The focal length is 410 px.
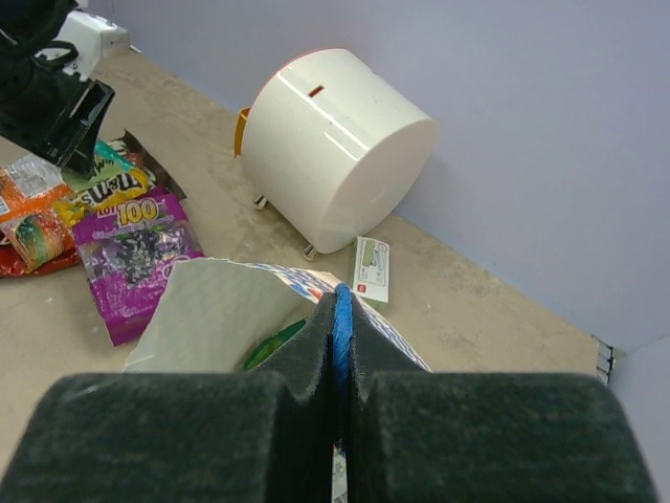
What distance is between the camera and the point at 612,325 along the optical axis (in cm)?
69.3

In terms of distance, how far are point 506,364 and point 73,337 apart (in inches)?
23.37

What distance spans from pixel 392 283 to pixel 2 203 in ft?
1.755

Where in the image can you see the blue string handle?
(340,325)

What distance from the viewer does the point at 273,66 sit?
2.393ft

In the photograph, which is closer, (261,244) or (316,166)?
(316,166)

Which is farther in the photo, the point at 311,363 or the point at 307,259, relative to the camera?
the point at 307,259

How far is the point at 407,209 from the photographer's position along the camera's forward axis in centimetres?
76.1

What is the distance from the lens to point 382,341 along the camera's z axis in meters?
0.098

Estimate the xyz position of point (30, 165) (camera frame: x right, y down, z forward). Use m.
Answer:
(-0.389, -0.115, 0.507)

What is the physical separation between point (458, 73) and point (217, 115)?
0.466 metres

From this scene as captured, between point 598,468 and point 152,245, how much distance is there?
53.6 centimetres

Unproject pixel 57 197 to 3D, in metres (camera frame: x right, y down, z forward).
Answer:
(-0.357, -0.075, 0.509)

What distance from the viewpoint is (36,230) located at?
498mm

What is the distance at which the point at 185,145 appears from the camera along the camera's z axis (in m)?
0.732

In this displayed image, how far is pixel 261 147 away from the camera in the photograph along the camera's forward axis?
1.765 ft

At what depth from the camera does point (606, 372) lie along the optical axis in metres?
0.691

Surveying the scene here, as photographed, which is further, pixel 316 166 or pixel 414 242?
pixel 414 242
